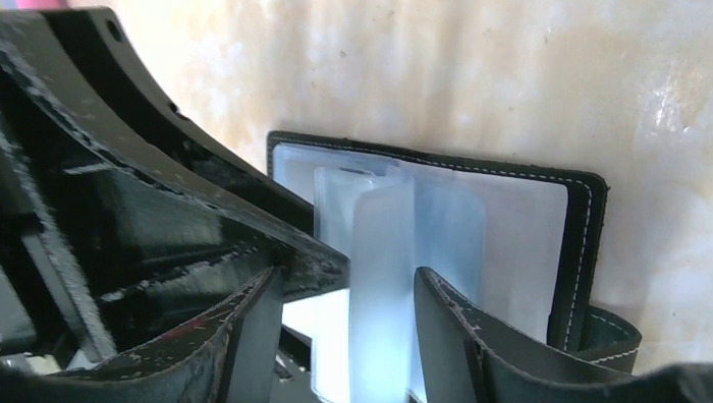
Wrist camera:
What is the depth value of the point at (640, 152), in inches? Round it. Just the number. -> 5
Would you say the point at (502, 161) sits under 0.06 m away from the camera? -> no
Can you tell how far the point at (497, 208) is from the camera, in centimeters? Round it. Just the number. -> 14
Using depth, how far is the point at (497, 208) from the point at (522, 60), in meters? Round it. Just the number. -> 0.05
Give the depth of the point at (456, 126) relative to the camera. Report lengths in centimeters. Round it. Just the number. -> 16
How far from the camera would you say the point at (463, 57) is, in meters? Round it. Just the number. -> 0.15
